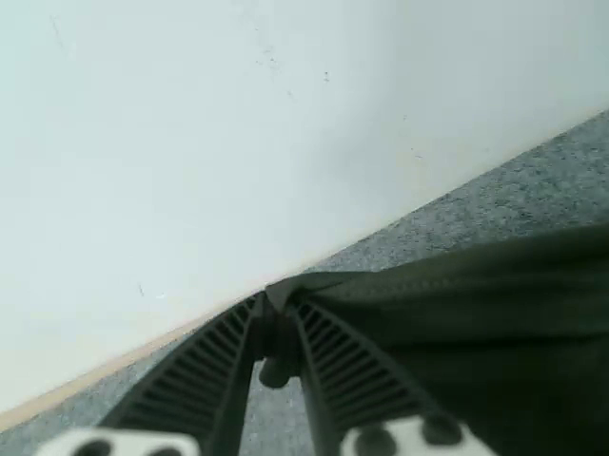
Taking 19 centimetres as the threshold, is the white wall at [239, 114] beyond it from the camera? (Y/N) -> Y
how far is it point [212, 192] to the white wall at [239, 114]
Give it in centimeters. -> 6.1 centimetres
What's the distance between point [130, 368] and point [364, 385] (centimeters)? -> 32.9 centimetres
Tell which is farther away: point [130, 368] or point [212, 192]. -> point [130, 368]
Along the viewing direction, how far away is point [102, 272] (centimeters)? -> 33.1 centimetres
In terms of distance to the camera, which is greater: point [364, 385] or point [439, 190]? -> point [439, 190]
What depth does the camera see point [450, 162] at (centimeters)? -> 31.1 centimetres
So how far away from us is point [120, 386] in this picture (centimeters)? -> 36.0 centimetres
